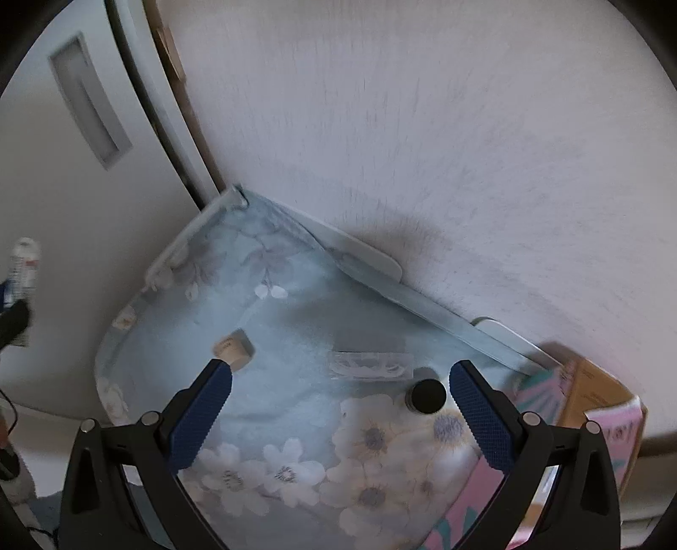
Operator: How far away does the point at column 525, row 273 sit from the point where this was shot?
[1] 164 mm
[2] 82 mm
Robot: 1
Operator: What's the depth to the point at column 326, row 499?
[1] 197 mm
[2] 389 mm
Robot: 1
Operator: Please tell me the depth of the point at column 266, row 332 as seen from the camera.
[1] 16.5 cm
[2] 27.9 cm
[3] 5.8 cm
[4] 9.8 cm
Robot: 2
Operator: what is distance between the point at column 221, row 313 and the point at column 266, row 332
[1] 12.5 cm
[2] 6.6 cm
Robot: 2
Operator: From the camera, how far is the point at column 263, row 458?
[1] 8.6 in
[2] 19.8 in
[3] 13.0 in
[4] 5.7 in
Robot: 1
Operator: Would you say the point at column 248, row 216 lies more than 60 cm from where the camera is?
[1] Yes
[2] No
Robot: 2
